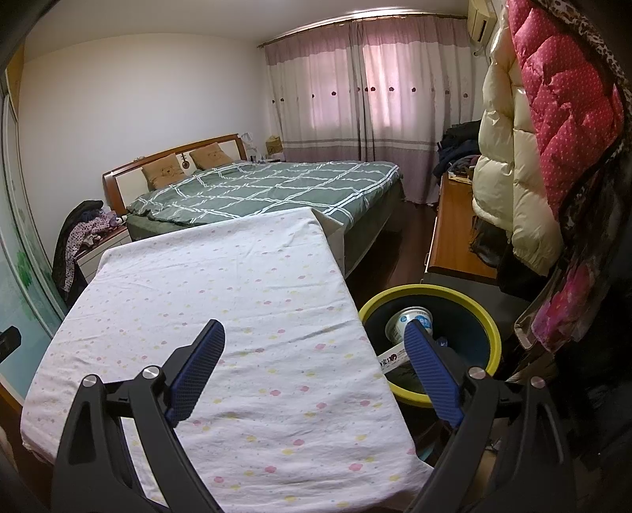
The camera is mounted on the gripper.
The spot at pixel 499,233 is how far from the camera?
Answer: Depth: 57 centimetres.
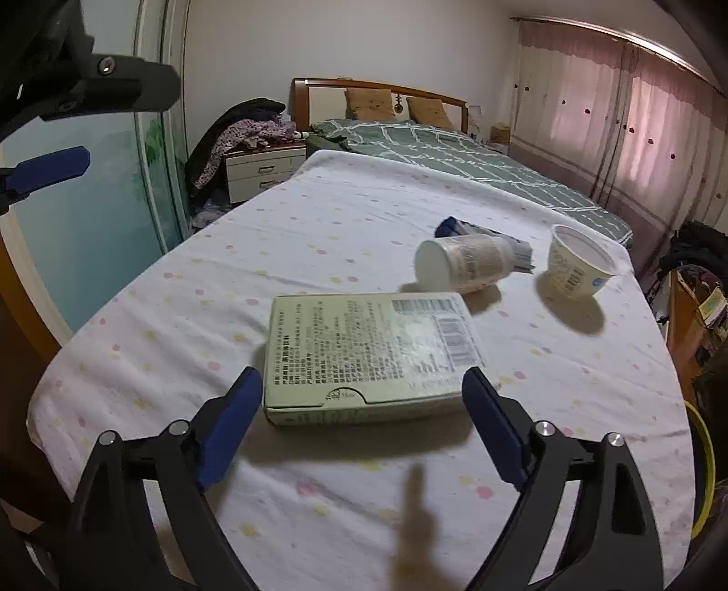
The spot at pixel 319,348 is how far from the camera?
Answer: Depth: 13 centimetres.
